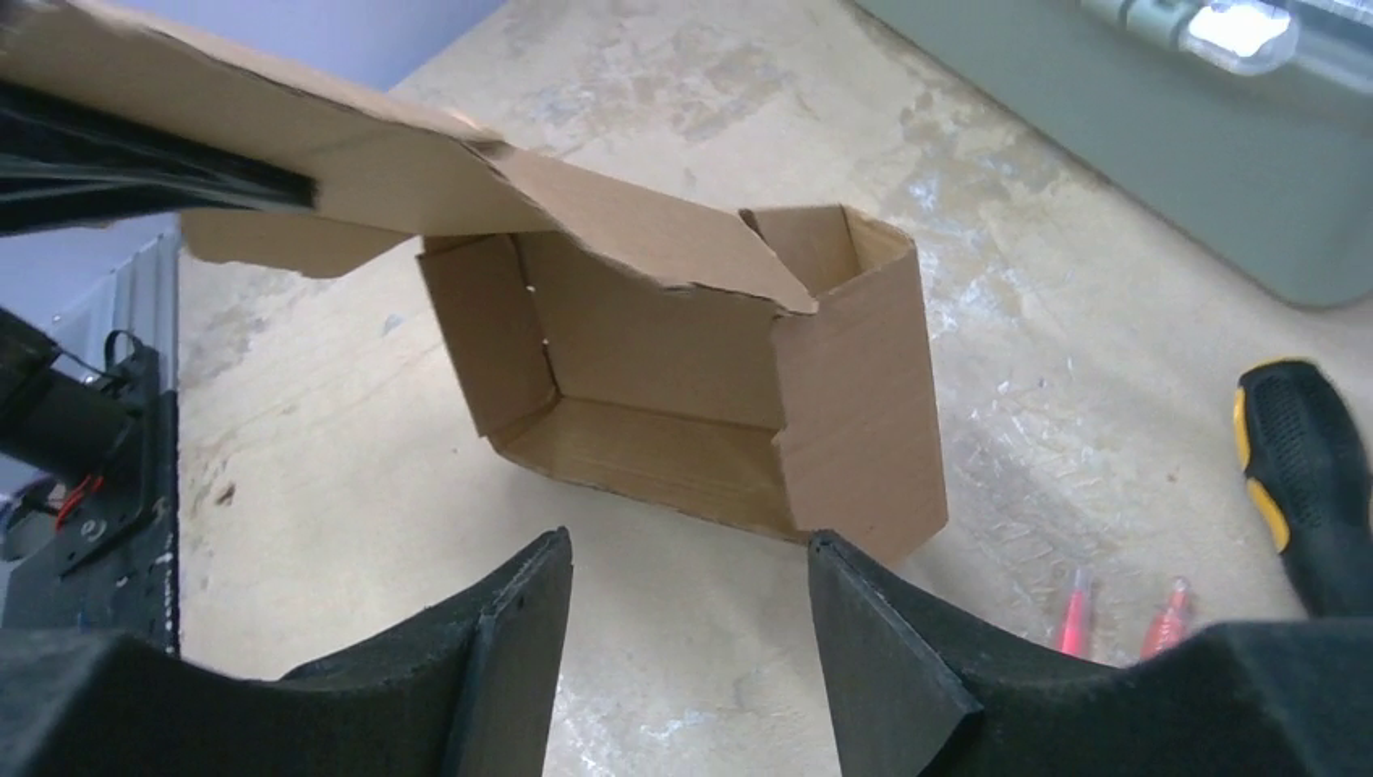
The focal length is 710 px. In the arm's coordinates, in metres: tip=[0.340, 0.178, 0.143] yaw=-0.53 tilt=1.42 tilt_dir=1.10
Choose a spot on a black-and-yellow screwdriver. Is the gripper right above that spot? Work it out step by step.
Black-and-yellow screwdriver: at (1304, 457)
Where the gripper would land: (828, 665)
Gap right in the image ≈ 0.150 m
Gap up in the image ≈ 0.037 m
Image right, in the arm's axes = (cos(yaw), sin(yaw)) = (cos(-0.53), sin(-0.53)) = (0.863, -0.506)
Image up, in the arm's axes = (-sin(yaw), cos(yaw)) = (0.506, 0.863)
Move = gap right · image right + gap up · image up = 0.150 · (0.863, -0.506) + 0.037 · (0.506, 0.863) = (0.148, -0.044) m
Goal = tip + move = (0.340, 0.178) + (0.148, -0.044) = (0.488, 0.134) m
Distance to move = √(0.148² + (-0.044)²) = 0.154 m
Lined up (within 0.02 m)? 0.154 ≥ 0.02, so no
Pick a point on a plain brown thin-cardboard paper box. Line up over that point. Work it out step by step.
Plain brown thin-cardboard paper box: at (688, 347)
Where the gripper would land: (828, 665)
Gap right in the image ≈ -0.034 m
Gap up in the image ≈ 0.115 m
Image right, in the arm's axes = (cos(yaw), sin(yaw)) = (cos(-0.53), sin(-0.53)) = (0.863, -0.506)
Image up, in the arm's axes = (-sin(yaw), cos(yaw)) = (0.506, 0.863)
Move = gap right · image right + gap up · image up = -0.034 · (0.863, -0.506) + 0.115 · (0.506, 0.863) = (0.029, 0.116) m
Goal = tip + move = (0.340, 0.178) + (0.029, 0.116) = (0.369, 0.294) m
Distance to move = √(0.029² + 0.116²) = 0.120 m
Lined up already (within 0.02 m)? 0.120 ≥ 0.02, so no
